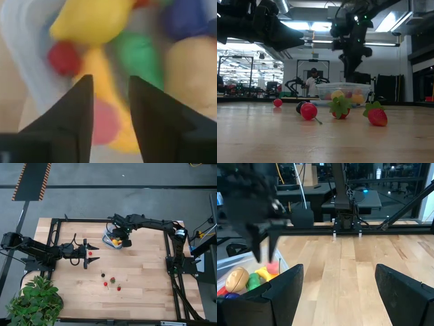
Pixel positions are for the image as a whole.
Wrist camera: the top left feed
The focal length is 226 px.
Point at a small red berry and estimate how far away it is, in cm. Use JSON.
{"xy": [64, 57], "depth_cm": 16.7}
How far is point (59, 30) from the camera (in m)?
0.166
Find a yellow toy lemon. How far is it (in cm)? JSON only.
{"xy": [92, 13], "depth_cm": 15.5}
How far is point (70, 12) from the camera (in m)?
0.161
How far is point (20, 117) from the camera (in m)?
0.211
